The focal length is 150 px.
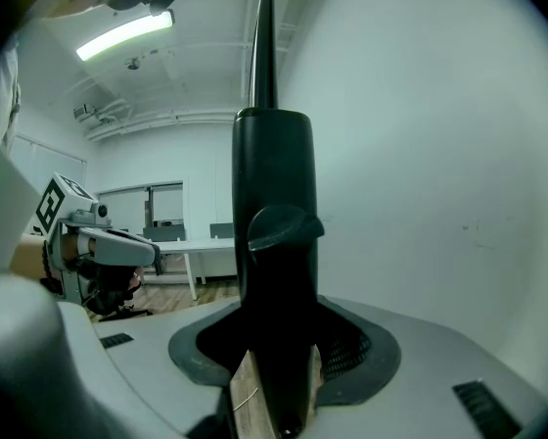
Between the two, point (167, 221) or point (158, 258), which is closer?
point (158, 258)

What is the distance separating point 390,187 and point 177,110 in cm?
292.3

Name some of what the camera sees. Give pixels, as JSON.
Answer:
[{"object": "black knob", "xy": [284, 227]}, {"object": "black frame post", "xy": [273, 198]}]

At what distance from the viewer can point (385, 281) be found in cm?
47.1

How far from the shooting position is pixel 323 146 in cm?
88.7

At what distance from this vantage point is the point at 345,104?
2.032 ft

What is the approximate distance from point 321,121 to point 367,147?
19.96 inches

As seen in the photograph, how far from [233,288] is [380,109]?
8.371 feet

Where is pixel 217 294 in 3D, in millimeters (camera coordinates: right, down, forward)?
(-836, 1097, 1976)

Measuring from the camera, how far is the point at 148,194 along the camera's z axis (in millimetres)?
2312

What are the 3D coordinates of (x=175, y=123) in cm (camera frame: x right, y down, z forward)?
(-173.9, -166.8, 208.3)

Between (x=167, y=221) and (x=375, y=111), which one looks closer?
(x=375, y=111)

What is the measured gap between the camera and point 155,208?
92.43 inches

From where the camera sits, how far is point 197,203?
2.357 m

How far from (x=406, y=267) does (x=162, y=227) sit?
2.922 meters

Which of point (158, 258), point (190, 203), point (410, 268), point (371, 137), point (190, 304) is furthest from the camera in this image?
point (190, 203)

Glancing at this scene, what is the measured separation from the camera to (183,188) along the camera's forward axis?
2.295m

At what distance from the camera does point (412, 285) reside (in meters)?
0.350
